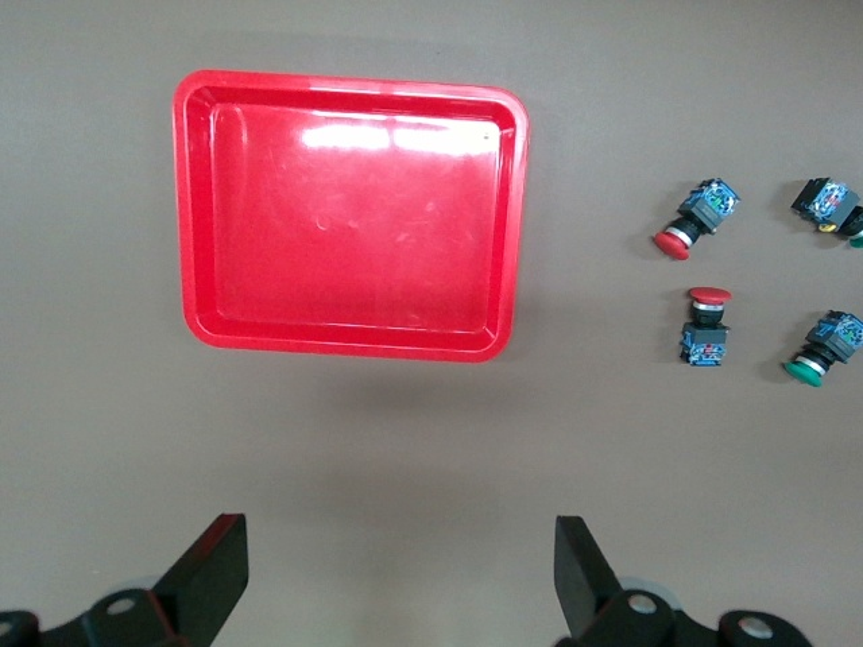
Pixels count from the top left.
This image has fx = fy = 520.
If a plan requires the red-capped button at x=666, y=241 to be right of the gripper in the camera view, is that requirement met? Yes.
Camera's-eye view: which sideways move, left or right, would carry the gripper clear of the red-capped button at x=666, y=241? Left.
